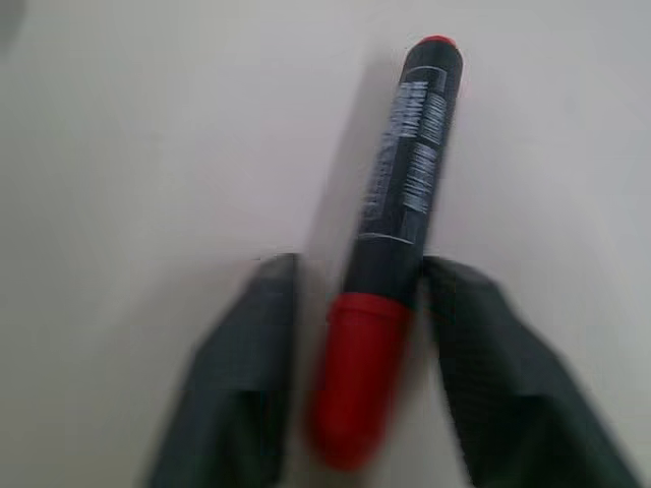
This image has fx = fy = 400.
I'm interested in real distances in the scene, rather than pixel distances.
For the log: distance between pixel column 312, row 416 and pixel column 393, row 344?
Roughly 2.2 cm.
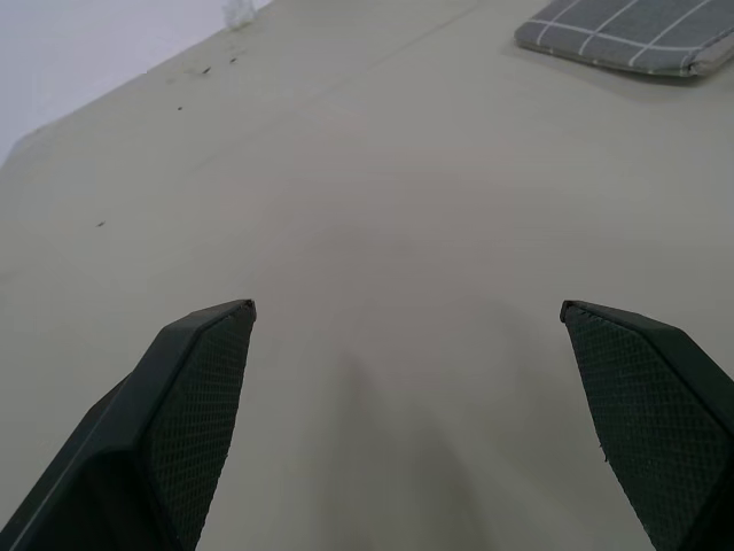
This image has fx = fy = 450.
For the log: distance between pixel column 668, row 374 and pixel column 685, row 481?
Roughly 1.5 cm.
